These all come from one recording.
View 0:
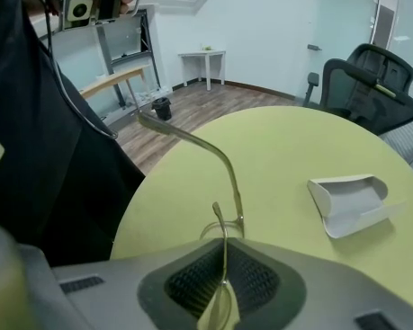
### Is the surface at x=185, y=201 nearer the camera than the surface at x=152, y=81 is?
Yes.

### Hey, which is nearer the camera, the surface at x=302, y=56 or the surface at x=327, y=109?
Going with the surface at x=327, y=109.

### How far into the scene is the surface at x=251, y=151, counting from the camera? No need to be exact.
The depth is 24 cm.

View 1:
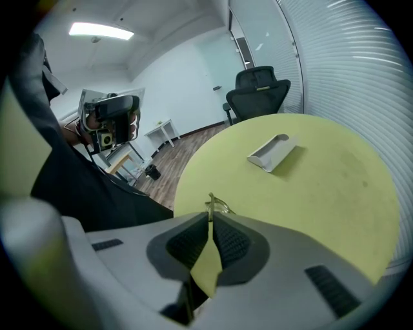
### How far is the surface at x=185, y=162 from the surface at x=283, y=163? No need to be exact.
Just about 173 cm.

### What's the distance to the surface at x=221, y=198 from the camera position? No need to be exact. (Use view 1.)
I'd say 24 cm.

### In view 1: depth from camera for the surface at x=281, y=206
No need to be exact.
Close to 17 cm.

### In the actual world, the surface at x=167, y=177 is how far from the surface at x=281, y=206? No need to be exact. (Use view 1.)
Approximately 173 cm.

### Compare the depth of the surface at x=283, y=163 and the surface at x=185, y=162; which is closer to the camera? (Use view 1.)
The surface at x=283, y=163 is nearer.

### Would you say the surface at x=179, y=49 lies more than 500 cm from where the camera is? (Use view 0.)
No.

